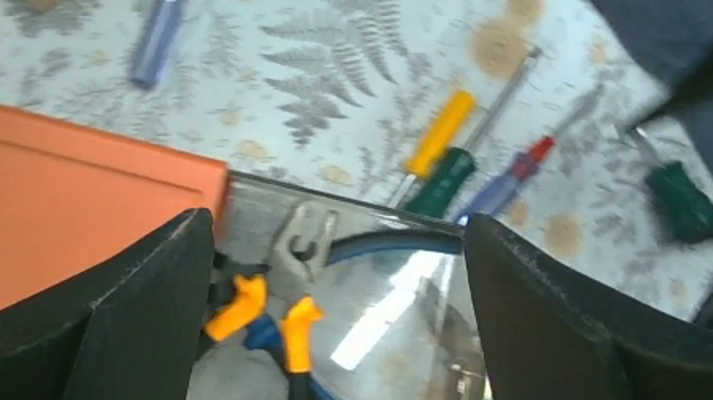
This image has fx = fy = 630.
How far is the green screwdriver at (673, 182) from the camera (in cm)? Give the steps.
Real size ≈ 2.8 cm
Opposite edges: (651, 193), (688, 175)
Size in the image = sqrt((688 - 651)^2 + (193 - 175)^2) = 41 px
Distance from the camera = focal length * real size / size in the image = 630 * 2.8 / 41 = 43.0 cm
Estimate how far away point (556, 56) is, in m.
0.47
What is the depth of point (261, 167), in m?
0.43
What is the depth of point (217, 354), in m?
0.41
